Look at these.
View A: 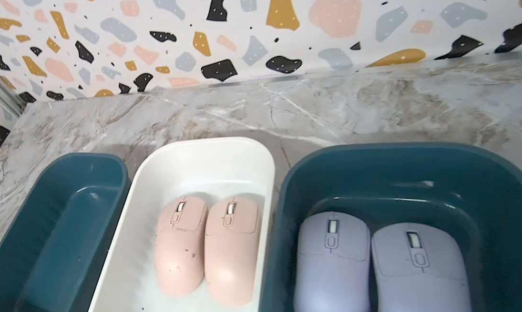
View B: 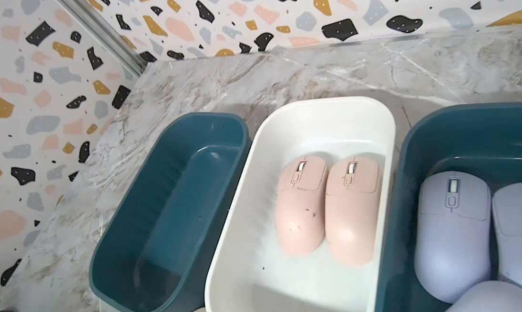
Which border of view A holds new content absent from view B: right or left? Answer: right
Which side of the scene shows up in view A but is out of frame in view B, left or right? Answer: right
